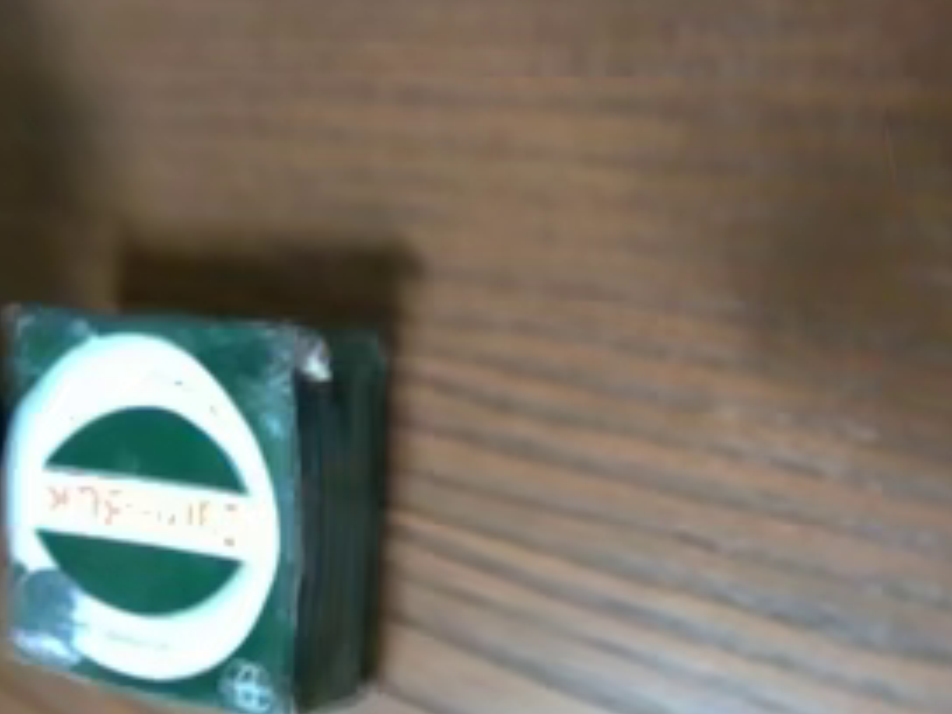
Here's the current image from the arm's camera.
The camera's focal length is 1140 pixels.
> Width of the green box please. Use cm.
approx. 6.5 cm
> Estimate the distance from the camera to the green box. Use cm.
approx. 17.5 cm
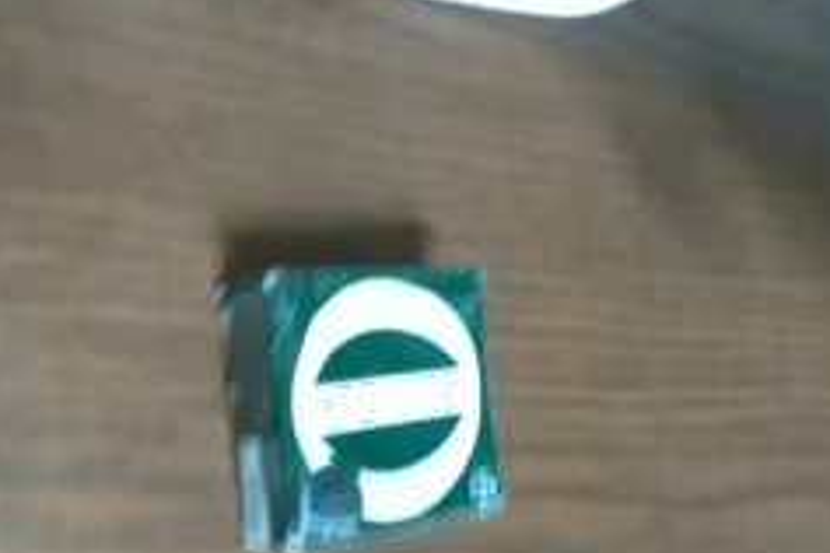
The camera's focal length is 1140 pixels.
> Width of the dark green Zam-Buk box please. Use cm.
approx. 6.6 cm
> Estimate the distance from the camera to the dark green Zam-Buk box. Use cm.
approx. 27.0 cm
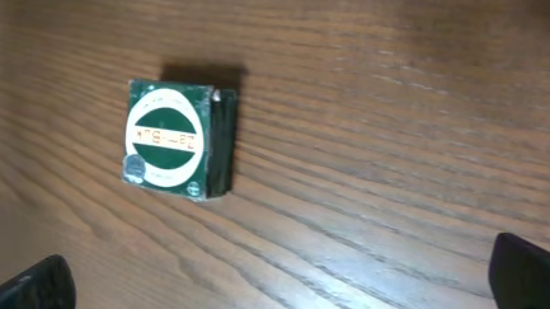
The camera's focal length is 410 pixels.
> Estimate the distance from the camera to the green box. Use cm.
approx. 22.6 cm
